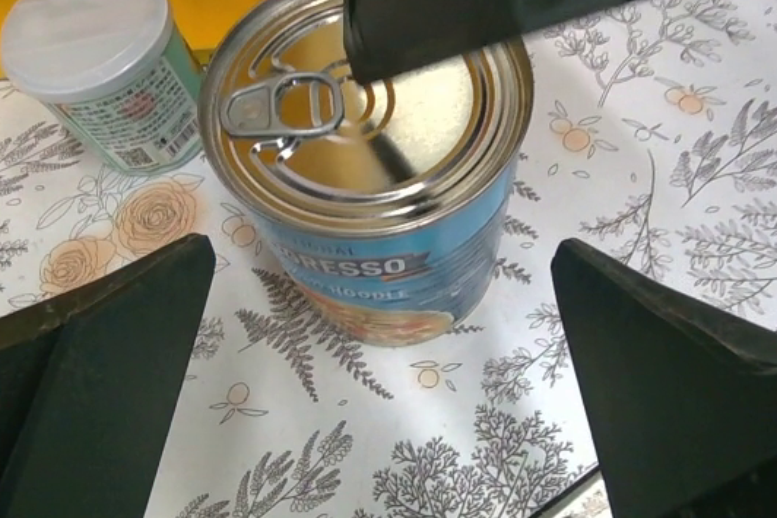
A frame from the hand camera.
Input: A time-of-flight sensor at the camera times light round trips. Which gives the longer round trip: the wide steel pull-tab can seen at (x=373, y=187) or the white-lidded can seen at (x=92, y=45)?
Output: the white-lidded can
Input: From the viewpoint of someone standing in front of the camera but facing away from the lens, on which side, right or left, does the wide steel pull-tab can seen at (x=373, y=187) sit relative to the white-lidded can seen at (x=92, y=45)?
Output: right
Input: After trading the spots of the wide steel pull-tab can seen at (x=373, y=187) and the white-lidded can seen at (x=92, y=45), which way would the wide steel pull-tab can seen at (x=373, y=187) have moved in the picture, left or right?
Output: left
